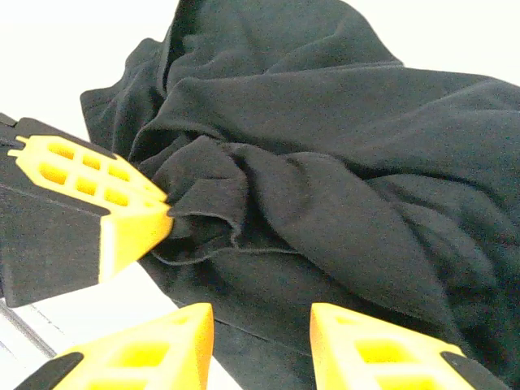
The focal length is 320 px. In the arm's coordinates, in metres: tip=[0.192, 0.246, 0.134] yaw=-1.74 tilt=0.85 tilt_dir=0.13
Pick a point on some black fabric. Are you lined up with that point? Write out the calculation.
Black fabric: pixel (333, 174)
Going straight down, the gripper lands at: (300, 318)
Error right in the picture: about 0.020 m
Error up in the picture: about 0.063 m
Picture right, in the arm's axes = (cos(yaw), sin(yaw)) = (cos(-1.74), sin(-1.74)) = (-0.168, -0.986)
Picture up, in the arm's axes = (-sin(yaw), cos(yaw)) = (0.986, -0.168)
Move = error right * picture right + error up * picture up = 0.020 * (-0.168, -0.986) + 0.063 * (0.986, -0.168) = (0.059, -0.030) m
Goal = tip + move = (0.192, 0.246) + (0.059, -0.030) = (0.251, 0.216) m
Length of the move = sqrt(0.059^2 + (-0.030)^2) = 0.066 m
Lined up (within 0.02 m)? 0.066 >= 0.02, so no
